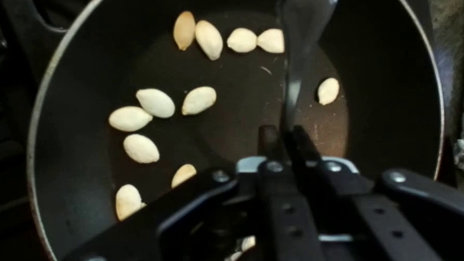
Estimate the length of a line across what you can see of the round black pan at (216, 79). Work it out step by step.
True size ≈ 19.8 cm
Edges: (31, 124), (421, 30)
Size in the image = √((421 − 31)² + (124 − 30)²) = 401 px
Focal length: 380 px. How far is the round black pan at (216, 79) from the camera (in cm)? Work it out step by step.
Distance = focal length × true size ÷ size in the image = 380 × 19.8 ÷ 401 = 18.8 cm
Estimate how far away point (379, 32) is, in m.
0.213
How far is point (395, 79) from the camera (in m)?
0.219
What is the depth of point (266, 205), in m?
0.099
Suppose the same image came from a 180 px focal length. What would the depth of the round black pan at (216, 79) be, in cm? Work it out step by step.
Distance = focal length × true size ÷ size in the image = 180 × 19.8 ÷ 401 = 8.9 cm
